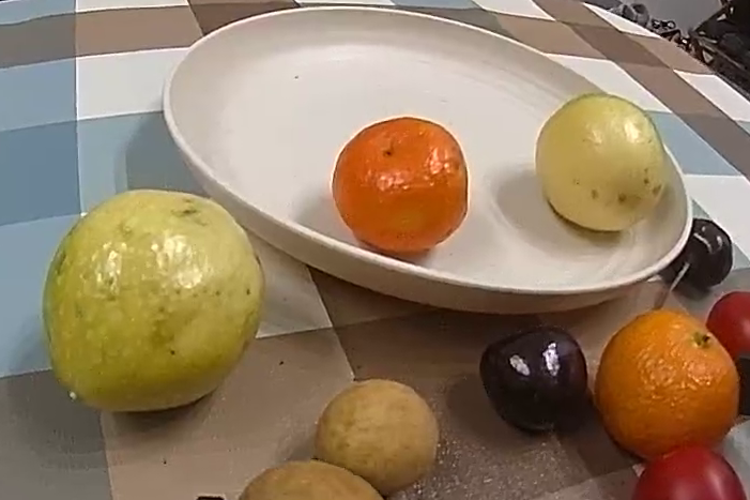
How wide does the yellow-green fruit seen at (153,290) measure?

46 mm

